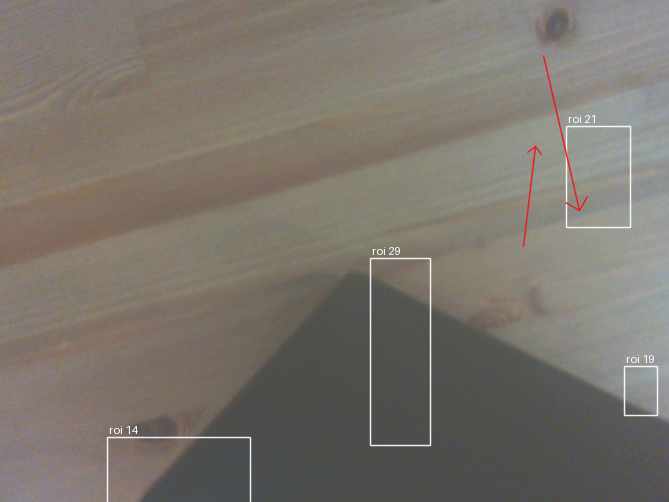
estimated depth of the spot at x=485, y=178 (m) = 0.334
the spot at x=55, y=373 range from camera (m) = 0.340
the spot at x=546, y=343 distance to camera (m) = 0.324
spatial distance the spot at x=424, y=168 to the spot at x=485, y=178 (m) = 0.032
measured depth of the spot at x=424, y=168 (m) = 0.337
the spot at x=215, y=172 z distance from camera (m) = 0.344
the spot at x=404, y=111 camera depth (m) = 0.340
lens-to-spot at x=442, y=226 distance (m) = 0.333
